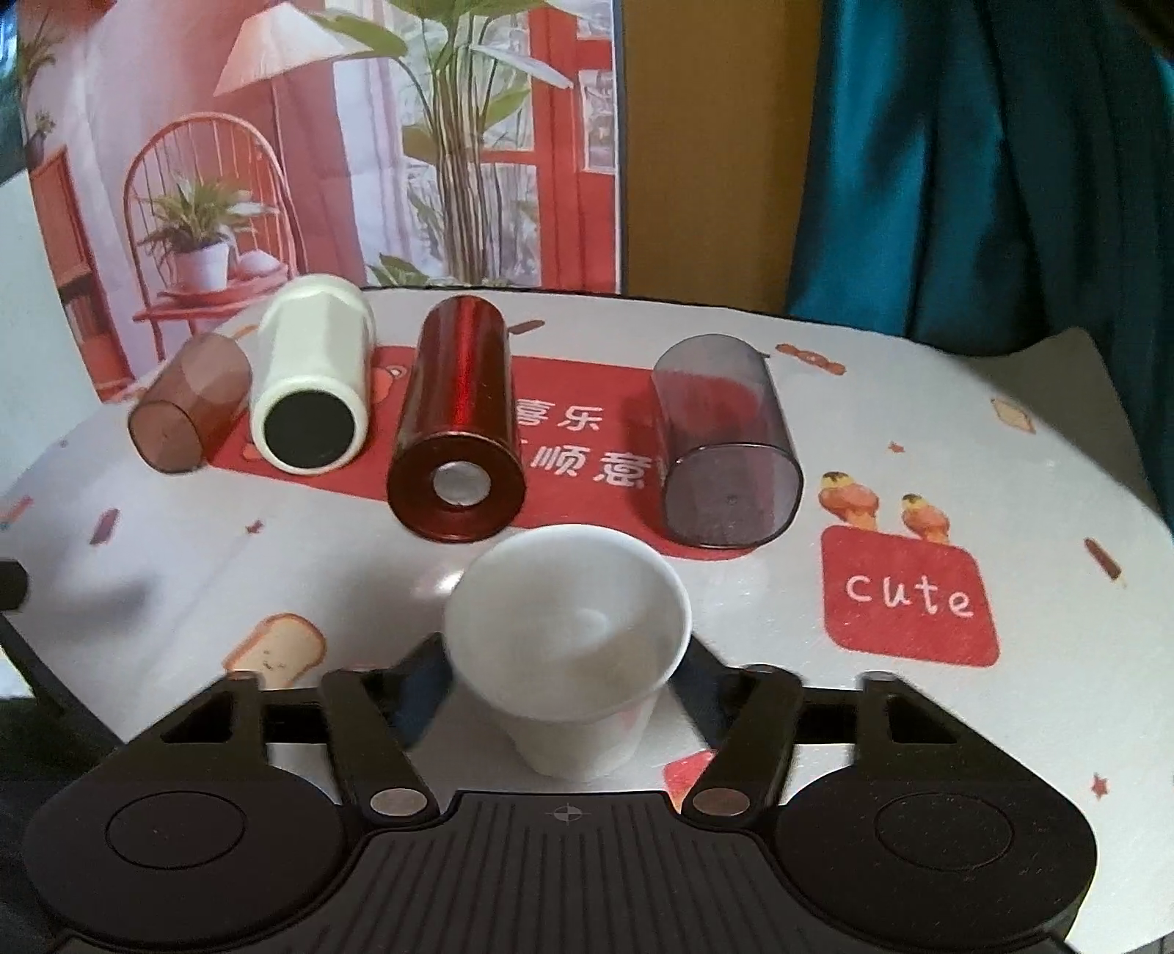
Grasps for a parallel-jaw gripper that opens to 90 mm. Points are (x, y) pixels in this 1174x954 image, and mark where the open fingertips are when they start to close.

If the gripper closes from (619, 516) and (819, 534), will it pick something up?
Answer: No

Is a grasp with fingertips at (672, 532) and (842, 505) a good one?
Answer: No

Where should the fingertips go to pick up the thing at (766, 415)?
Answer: [[630, 418], [795, 432]]

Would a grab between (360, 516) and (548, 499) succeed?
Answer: No

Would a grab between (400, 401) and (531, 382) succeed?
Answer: Yes

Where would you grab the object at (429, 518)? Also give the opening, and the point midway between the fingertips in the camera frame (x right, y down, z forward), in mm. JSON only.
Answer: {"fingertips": [[400, 407], [531, 393]], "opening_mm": 78, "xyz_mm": [-56, -66, 313]}

